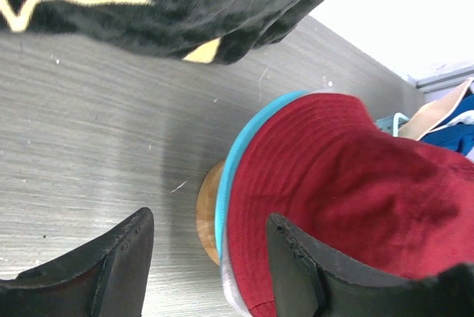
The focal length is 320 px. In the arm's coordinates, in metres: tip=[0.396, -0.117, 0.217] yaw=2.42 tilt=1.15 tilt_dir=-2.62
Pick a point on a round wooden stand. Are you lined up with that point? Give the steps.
Round wooden stand: pixel (207, 195)
Spot straight below the gripper: (91, 225)
Gap right in the picture ≈ 0.123 m
Gap up in the picture ≈ 0.035 m
Picture right, in the arm's axes = (cos(yaw), sin(yaw)) = (cos(2.42), sin(2.42)) = (-0.751, 0.661)
Picture up, in the arm's axes = (-sin(yaw), cos(yaw)) = (-0.661, -0.751)
Move = gap right × picture right + gap up × picture up = 0.123 × (-0.751, 0.661) + 0.035 × (-0.661, -0.751) = (-0.116, 0.055) m
Goal = tip + move = (0.396, -0.117) + (-0.116, 0.055) = (0.280, -0.062) m
Distance to move = √((-0.116)² + 0.055²) = 0.128 m
Lined up (within 0.02 m)? 0.128 ≥ 0.02, so no
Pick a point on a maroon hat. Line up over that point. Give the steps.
Maroon hat: pixel (383, 193)
Spot straight below the gripper: (91, 225)
Gap right in the picture ≈ 0.126 m
Gap up in the picture ≈ 0.017 m
Picture right, in the arm's axes = (cos(yaw), sin(yaw)) = (cos(2.42), sin(2.42)) = (-0.751, 0.661)
Picture up, in the arm's axes = (-sin(yaw), cos(yaw)) = (-0.661, -0.751)
Move = gap right × picture right + gap up × picture up = 0.126 × (-0.751, 0.661) + 0.017 × (-0.661, -0.751) = (-0.106, 0.071) m
Goal = tip + move = (0.396, -0.117) + (-0.106, 0.071) = (0.290, -0.046) m
Distance to move = √((-0.106)² + 0.071²) = 0.128 m
Lined up to begin with (within 0.02 m)? 0.128 ≥ 0.02, so no
